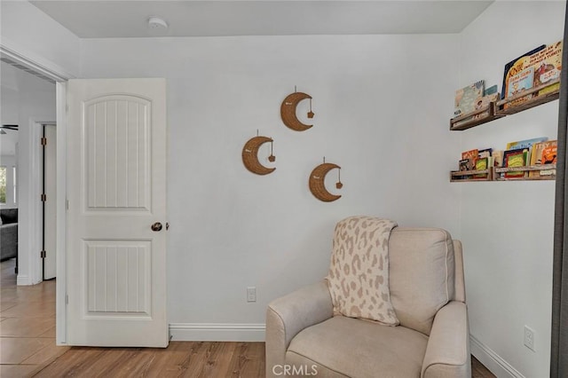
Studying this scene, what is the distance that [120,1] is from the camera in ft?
6.97

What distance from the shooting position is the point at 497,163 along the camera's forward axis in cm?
208

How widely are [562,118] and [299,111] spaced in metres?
1.65

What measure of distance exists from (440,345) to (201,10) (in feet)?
7.76

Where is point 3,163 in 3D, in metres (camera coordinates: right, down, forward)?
(-7.18, -0.65, 8.48)

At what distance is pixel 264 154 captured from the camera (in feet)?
8.57

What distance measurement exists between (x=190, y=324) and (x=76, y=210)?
4.05 ft

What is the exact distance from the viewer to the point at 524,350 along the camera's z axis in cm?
187

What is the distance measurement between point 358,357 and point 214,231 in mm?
1500

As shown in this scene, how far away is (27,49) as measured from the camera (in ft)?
6.86

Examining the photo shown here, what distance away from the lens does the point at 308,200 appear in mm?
2611

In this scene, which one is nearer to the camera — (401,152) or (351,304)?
(351,304)

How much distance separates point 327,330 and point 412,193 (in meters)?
1.35

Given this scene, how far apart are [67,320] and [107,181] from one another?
1125 mm

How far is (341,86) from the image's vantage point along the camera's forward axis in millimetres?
2596

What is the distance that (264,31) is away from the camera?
2.53 meters

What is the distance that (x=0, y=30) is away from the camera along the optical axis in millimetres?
1896

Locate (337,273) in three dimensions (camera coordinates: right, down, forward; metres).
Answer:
(0.34, 0.53, 2.08)

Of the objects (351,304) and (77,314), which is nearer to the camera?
(351,304)

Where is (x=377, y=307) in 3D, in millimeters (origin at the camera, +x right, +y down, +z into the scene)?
(530, 671, 1874)
